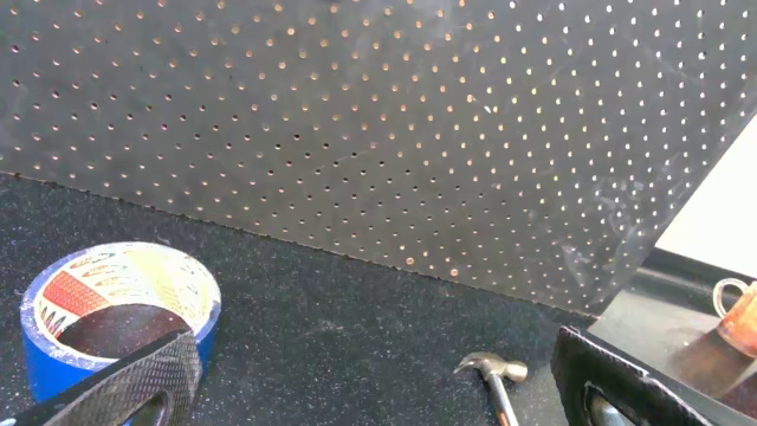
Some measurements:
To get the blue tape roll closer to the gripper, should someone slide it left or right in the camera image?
right
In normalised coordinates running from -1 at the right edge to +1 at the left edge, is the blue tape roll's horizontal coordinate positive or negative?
positive
